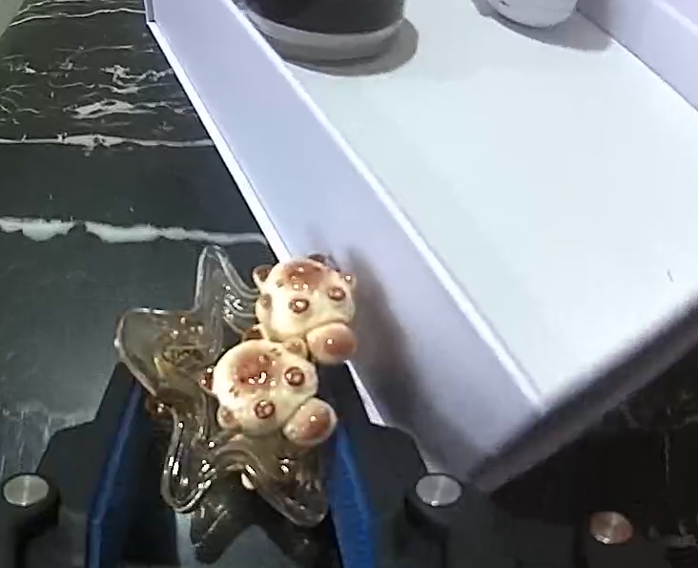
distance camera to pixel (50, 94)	192 mm.
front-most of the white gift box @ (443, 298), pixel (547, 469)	The white gift box @ (443, 298).
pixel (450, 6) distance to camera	257 mm.
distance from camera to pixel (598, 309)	163 mm.
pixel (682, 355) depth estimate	161 mm.
